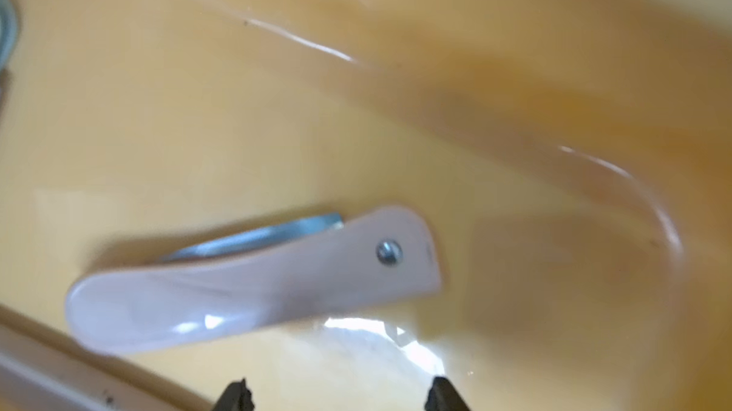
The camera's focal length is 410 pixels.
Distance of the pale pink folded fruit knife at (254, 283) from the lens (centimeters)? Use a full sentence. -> Relative to the camera, the pale pink folded fruit knife at (254, 283) sits at a depth of 10.9 cm.
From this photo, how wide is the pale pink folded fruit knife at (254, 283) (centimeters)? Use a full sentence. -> In reality, the pale pink folded fruit knife at (254, 283) is 2.6 cm wide.
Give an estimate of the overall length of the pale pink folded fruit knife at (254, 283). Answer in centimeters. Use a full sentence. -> The true length of the pale pink folded fruit knife at (254, 283), not its pixel size, is 10.4 cm.
